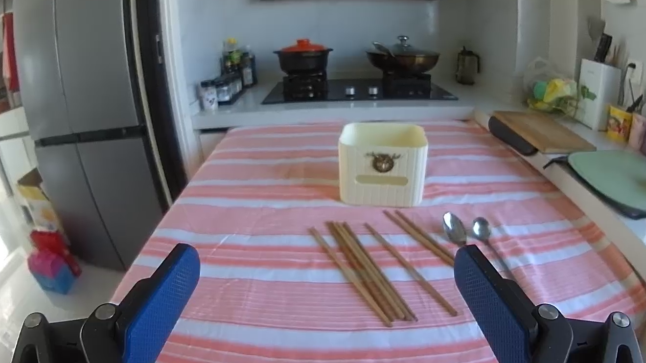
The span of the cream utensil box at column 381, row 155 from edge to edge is 16 centimeters.
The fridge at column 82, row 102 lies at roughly 92 centimeters from the camera.
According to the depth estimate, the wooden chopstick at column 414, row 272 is 40 centimeters from the camera.
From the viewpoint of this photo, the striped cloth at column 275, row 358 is 29 centimeters away.
